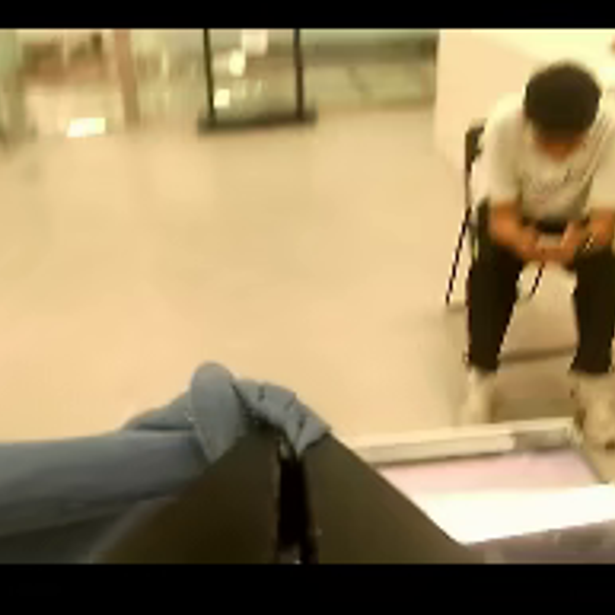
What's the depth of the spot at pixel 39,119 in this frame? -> It's about 430 cm away.
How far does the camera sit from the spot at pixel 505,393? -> It's about 197 cm away.
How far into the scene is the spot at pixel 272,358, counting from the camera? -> 218 cm or so.
